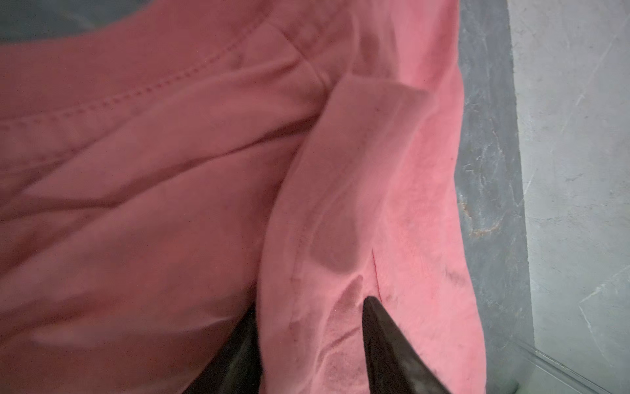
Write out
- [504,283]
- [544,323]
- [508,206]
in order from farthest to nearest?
[544,323], [504,283], [508,206]

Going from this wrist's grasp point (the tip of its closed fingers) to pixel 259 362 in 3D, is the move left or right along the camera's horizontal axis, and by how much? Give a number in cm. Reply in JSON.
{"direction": "left", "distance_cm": 2.1}

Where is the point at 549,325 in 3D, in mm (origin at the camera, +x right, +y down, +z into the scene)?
(561, 310, 529)

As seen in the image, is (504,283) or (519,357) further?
(519,357)

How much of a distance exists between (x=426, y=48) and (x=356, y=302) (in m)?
0.137

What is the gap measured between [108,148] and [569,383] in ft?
3.638

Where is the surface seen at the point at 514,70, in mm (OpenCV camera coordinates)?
(198, -108, 218)

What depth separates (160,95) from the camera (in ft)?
0.215

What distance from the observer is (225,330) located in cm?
8.2

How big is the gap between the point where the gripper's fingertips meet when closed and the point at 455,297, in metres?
0.174

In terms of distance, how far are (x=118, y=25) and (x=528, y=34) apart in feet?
0.960

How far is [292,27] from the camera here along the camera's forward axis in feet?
0.263

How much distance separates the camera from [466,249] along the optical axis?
209 mm

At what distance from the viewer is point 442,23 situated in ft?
0.418

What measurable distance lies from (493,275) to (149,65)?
36.5 cm

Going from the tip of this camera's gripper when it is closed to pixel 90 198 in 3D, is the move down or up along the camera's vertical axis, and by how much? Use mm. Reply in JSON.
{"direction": "up", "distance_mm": 48}

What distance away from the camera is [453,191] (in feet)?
0.560

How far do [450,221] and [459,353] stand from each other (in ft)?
0.491

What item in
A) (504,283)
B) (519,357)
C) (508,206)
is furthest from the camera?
(519,357)

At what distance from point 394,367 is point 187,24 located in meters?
0.110

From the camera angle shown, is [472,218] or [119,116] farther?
[472,218]

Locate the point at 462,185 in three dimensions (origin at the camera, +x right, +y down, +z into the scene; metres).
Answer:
(0.123, -0.002, 0.183)

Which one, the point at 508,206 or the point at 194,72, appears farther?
the point at 508,206

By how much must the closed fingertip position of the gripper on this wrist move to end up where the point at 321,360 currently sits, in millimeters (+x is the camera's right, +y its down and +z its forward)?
(4, 30, 17)

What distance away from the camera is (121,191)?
0.064 meters

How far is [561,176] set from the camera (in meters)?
0.266

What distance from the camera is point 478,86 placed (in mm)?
169
